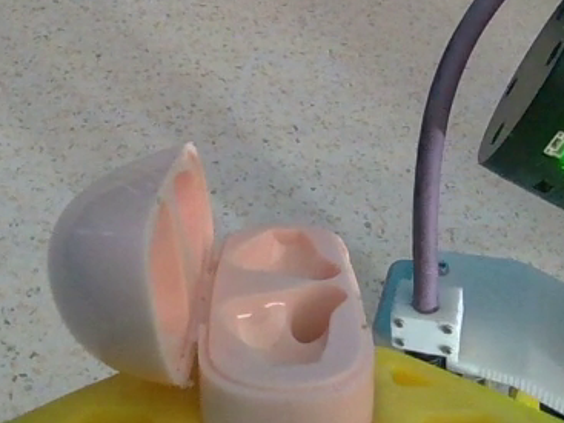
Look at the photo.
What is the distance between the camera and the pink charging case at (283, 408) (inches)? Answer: 2.4
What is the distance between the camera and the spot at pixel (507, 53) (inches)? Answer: 21.2
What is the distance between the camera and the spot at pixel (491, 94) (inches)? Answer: 19.1
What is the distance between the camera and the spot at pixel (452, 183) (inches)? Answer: 15.8
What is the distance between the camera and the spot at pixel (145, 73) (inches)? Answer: 15.4
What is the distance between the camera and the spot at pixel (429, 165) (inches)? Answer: 6.5
